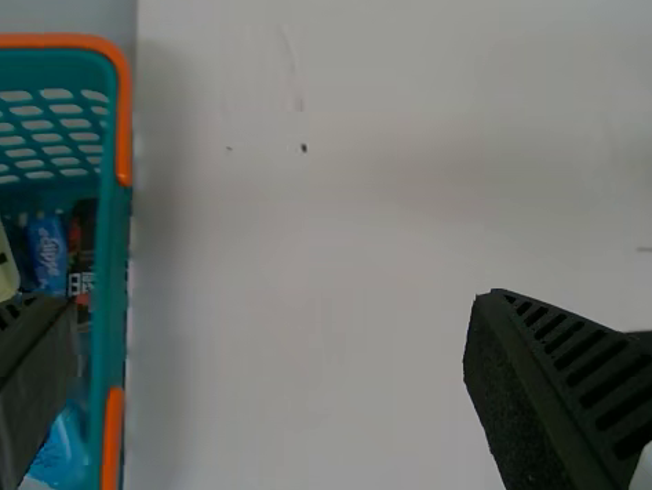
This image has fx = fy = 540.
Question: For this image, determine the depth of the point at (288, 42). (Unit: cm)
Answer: 43.3 centimetres.

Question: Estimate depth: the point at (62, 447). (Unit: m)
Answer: 0.404 metres.

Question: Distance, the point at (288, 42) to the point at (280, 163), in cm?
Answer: 10.7 centimetres.

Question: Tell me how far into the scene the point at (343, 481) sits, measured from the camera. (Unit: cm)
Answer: 33.2 centimetres.

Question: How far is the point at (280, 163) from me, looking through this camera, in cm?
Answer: 40.0 centimetres.

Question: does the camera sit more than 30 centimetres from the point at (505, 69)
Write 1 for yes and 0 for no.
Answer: 1

